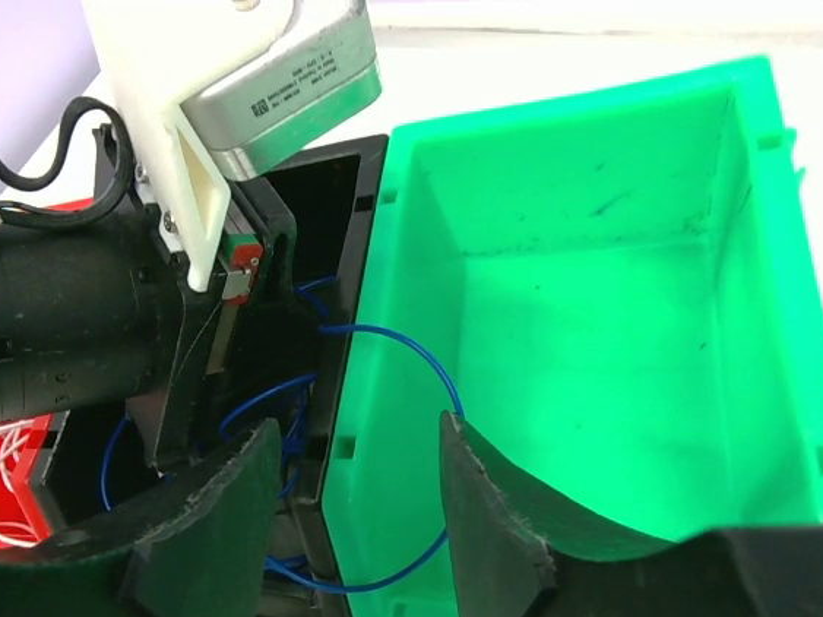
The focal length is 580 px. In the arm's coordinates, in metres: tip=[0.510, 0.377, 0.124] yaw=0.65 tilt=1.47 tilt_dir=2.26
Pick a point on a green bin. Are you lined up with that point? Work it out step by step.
Green bin: at (595, 255)
Going straight down, the gripper lands at: (384, 456)
Gap right in the image ≈ 0.074 m
Gap up in the image ≈ 0.102 m
Image right, in the arm's axes = (cos(yaw), sin(yaw)) = (cos(0.65), sin(0.65)) = (0.796, 0.605)
Image up, in the arm's axes = (-sin(yaw), cos(yaw)) = (-0.605, 0.796)
Move = gap right · image right + gap up · image up = 0.074 · (0.796, 0.605) + 0.102 · (-0.605, 0.796) = (-0.003, 0.126) m
New position = tip + move = (0.510, 0.377) + (-0.003, 0.126) = (0.507, 0.503) m
Length of the move = √((-0.003)² + 0.126²) = 0.126 m
Lined up (within 0.02 m)? 0.126 ≥ 0.02, so no
